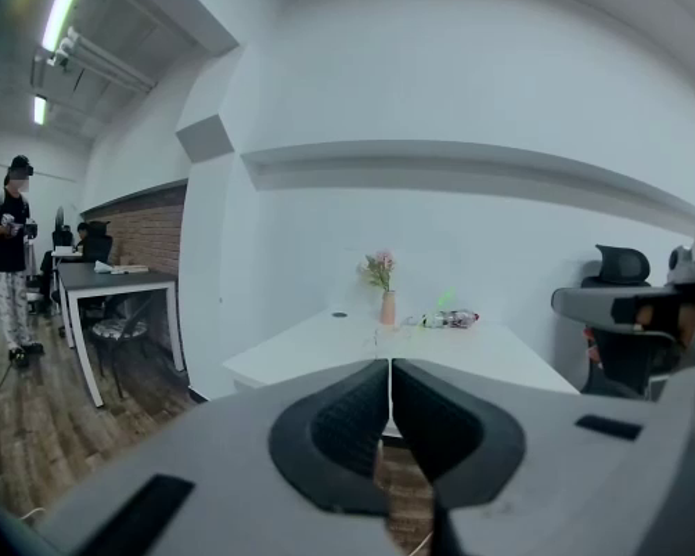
Input: how far past pixel (432, 105) is pixel (252, 260), depth-wise
[cm]
Output: by 51.4 centimetres
Input: Depth estimate for the star stick near (443, 300), please. [cm]
Output: Roughly 82.6 centimetres.
Input: Kindly provide the distance between pixel (432, 105) and the star stick near (443, 300). [cm]
Output: 81.8 centimetres
Input: From where this photo was taken, how far away is pixel (492, 306) in cm?
Output: Approximately 76.0 centimetres.
Input: How far off is pixel (357, 342) from whoever took this picture in cm?
Output: Looks like 64.5 centimetres.
Input: Find the distance between pixel (281, 304) and the camera. [cm]
Output: About 108.5 centimetres from the camera.
Input: What's the depth of pixel (222, 334) in this frame in cm?
Output: 100.2 centimetres.
Input: what's the real distance pixel (222, 334) to pixel (219, 108)
[cm]
Output: ~107.5 centimetres
